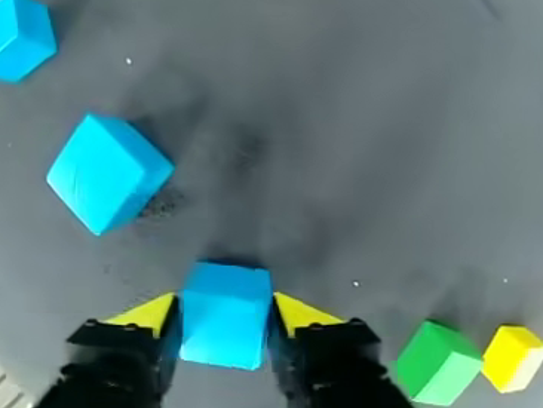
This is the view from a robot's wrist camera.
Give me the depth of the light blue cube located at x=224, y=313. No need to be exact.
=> 9 centimetres
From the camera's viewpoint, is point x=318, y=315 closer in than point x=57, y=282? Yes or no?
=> yes
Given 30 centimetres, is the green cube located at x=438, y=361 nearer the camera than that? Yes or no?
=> yes
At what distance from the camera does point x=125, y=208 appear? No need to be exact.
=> 10 centimetres
